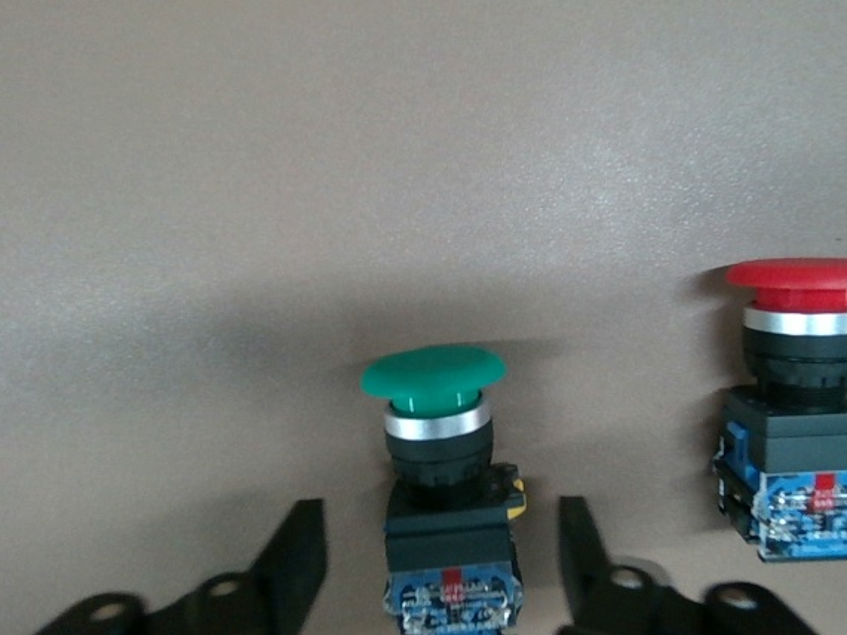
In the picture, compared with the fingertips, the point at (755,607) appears lower.
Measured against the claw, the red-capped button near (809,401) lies right.
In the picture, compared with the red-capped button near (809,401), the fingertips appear lower.
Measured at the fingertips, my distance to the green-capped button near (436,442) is 33 millimetres.
